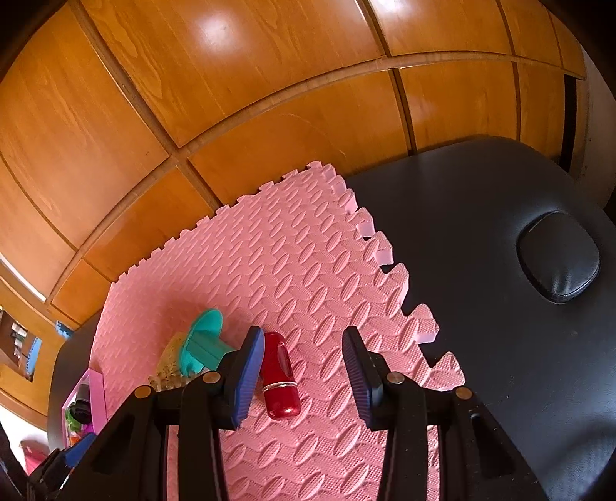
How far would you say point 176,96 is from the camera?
253 millimetres

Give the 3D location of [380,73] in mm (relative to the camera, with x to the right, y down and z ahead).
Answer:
(128, -323, 276)

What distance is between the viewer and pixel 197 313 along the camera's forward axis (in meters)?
0.272

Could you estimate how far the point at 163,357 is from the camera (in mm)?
213

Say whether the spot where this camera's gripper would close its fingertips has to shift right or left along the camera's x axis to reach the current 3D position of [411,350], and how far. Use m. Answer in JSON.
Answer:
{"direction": "right", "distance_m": 0.080}

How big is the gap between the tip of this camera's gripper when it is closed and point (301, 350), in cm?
7.3

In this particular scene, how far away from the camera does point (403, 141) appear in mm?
374

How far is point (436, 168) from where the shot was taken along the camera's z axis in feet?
0.951

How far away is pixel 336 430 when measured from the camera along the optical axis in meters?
0.142

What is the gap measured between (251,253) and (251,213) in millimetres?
91

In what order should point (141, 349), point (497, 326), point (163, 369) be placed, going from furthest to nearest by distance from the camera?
point (141, 349), point (163, 369), point (497, 326)

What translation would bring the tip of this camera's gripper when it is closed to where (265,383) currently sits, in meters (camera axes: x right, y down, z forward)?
(-0.029, 0.049, 0.032)

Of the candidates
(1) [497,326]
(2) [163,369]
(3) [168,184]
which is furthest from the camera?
(3) [168,184]

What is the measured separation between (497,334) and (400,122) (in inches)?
15.05

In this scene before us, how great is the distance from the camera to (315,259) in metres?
0.251

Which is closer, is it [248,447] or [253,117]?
[248,447]

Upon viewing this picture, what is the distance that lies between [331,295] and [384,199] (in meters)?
0.152

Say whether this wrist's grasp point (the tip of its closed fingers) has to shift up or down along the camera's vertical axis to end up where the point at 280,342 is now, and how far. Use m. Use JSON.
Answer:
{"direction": "down", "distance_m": 0.022}

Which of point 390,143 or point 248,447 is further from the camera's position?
point 390,143

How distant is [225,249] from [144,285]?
20.1 centimetres

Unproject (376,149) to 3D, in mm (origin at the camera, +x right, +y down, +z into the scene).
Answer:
(135, -220, 382)

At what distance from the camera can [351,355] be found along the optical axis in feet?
0.327

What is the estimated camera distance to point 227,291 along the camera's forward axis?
27.4 centimetres

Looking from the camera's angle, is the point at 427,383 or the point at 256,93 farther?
the point at 256,93

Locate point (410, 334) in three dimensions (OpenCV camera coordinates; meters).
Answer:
(0.082, 0.050, 0.164)

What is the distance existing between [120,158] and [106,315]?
1.099ft

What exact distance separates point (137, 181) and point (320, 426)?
0.458 meters
